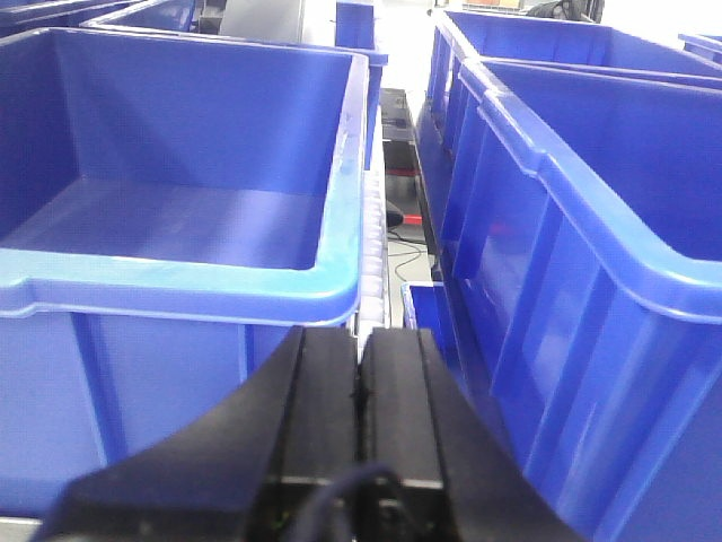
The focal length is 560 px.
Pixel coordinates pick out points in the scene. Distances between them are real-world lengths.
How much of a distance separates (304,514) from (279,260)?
1.517 feet

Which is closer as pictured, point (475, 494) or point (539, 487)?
point (475, 494)

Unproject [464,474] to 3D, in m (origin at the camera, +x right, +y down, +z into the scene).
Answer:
(0.015, 0.029, 0.072)

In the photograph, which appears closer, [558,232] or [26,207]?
[558,232]

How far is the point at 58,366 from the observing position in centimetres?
23.8

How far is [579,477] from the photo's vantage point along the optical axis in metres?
0.26

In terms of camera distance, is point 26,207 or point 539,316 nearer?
point 539,316

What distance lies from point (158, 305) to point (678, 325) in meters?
0.19

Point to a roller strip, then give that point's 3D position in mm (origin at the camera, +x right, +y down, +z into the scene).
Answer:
(371, 248), at (26, 3, 596)

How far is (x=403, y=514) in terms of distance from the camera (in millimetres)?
72

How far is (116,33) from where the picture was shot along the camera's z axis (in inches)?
23.66

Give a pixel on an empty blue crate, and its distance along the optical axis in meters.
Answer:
[169, 281], 0.196 meters

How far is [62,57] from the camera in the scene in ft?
1.97

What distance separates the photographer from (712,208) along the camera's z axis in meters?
0.56

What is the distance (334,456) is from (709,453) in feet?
0.71

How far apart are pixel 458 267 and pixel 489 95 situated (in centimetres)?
17.8

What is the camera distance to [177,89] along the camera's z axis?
1.970ft

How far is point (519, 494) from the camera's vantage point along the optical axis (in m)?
0.07

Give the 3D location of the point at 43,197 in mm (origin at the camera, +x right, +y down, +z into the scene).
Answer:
(-303, -49, 558)
